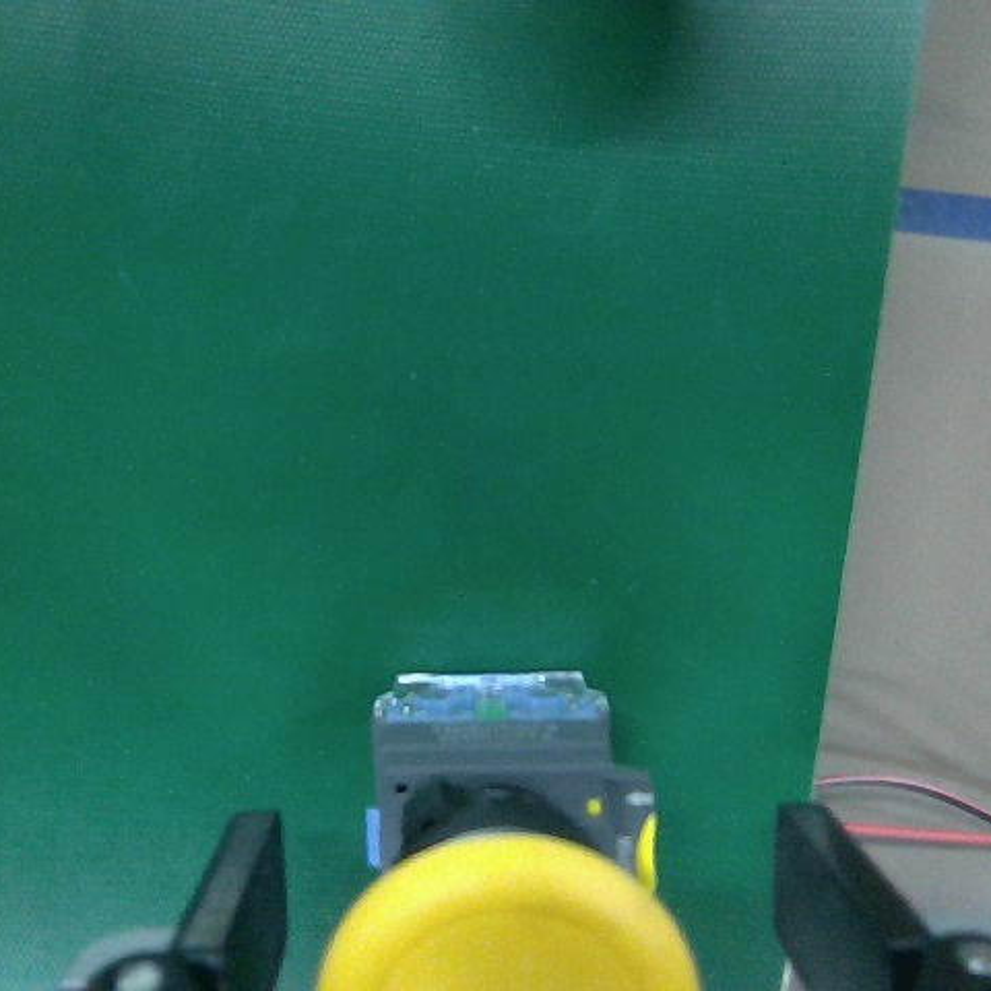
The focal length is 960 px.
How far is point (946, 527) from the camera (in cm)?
23.4
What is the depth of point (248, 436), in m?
0.155
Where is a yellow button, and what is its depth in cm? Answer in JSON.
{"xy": [517, 909], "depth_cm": 12.1}
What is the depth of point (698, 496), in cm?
15.7
